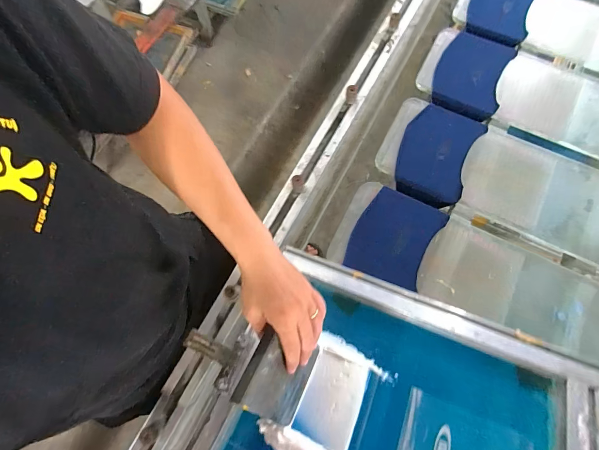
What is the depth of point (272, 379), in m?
0.405
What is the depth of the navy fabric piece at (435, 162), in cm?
65.6
